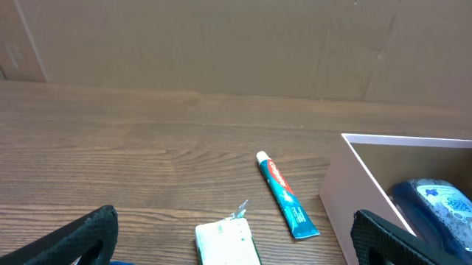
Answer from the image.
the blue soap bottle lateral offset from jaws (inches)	right by 9.1
